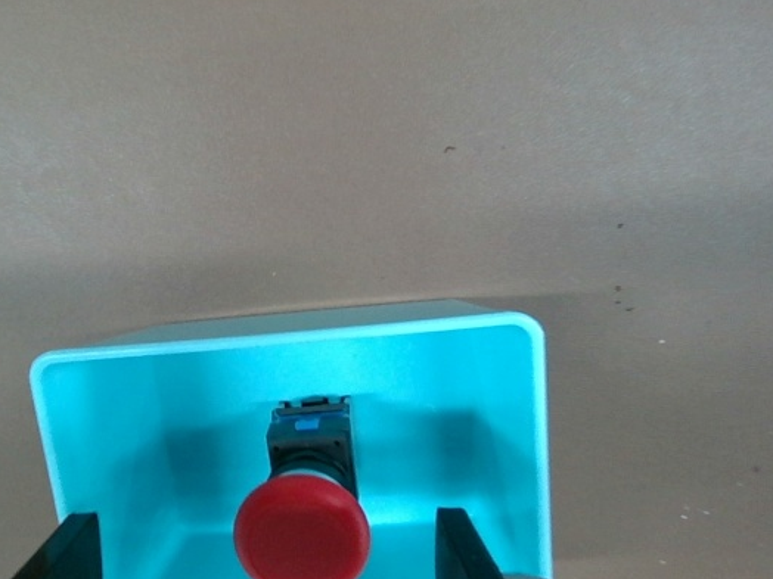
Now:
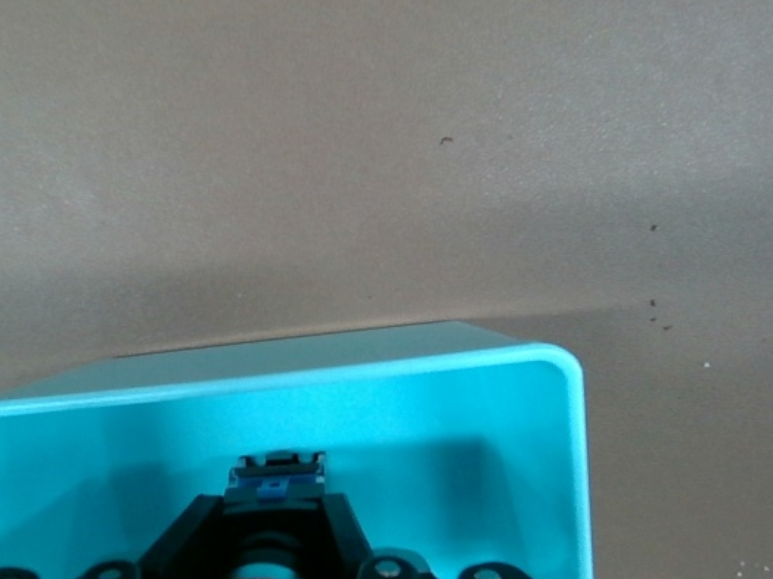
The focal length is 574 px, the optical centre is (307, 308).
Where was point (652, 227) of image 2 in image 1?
[619, 225]
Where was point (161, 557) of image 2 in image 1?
on the gripper
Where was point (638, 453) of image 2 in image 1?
[602, 413]
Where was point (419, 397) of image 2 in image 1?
[421, 361]
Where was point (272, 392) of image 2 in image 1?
[298, 355]
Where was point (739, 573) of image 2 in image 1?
[683, 516]
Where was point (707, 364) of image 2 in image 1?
[662, 341]
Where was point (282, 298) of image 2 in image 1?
[309, 277]
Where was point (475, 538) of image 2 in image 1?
[464, 481]
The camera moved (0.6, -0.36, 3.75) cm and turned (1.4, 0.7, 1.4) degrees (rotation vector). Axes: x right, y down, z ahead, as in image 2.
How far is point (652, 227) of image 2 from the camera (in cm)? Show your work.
Match in image 1: (619, 225)
Lens distortion: small
Corrected for the turn = (619, 225) rotated by (-1.4, -0.7, -1.4) degrees = (607, 232)
Shift in x = 607 − 652 = -45 px
Pixels from centre = 607 − 307 = 300 px
Depth = (focal length × move right − pixels from centre × move ahead) ÷ shift = (574 × 0.6 − 300 × 3.75) ÷ (-45) = (344.4 − 1125) ÷ (-45) = -780.6 ÷ (-45) = 17.3 cm
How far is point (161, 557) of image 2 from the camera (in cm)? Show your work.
Match in image 1: it moves with the camera, so can't triangulate
Depth ≈ 12.2 cm
